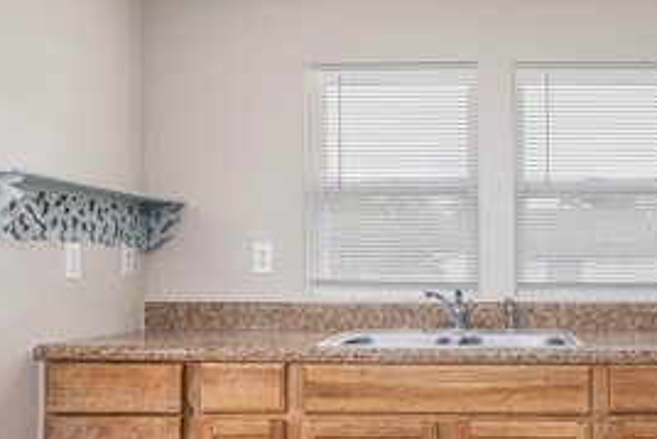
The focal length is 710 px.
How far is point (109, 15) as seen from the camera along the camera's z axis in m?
2.90

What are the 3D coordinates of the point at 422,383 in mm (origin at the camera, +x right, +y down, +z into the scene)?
(294, 504, 2156)

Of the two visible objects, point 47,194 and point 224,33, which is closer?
point 47,194

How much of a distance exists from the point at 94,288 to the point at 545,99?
1787 mm

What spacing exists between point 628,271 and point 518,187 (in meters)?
0.55

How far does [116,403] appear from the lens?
92.9 inches

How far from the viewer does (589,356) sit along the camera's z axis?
6.63ft

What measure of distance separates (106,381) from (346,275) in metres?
0.94

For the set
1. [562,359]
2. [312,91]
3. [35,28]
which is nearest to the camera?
[562,359]

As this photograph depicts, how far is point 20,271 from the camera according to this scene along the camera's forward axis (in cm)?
238

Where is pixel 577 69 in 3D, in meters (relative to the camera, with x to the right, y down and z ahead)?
(0.99, -0.60, 2.72)

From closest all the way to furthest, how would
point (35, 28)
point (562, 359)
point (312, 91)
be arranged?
point (562, 359)
point (35, 28)
point (312, 91)

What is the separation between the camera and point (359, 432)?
219 centimetres

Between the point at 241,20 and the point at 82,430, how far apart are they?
1.62 meters

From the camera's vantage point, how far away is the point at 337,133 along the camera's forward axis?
116 inches

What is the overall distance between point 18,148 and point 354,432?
51.2 inches

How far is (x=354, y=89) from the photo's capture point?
9.62 feet

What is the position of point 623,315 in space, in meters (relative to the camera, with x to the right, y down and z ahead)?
(1.14, 0.37, 2.57)

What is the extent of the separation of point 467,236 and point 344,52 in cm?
87

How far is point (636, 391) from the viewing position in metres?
1.99

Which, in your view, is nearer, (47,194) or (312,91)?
(47,194)

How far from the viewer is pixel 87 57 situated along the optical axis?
9.05 feet
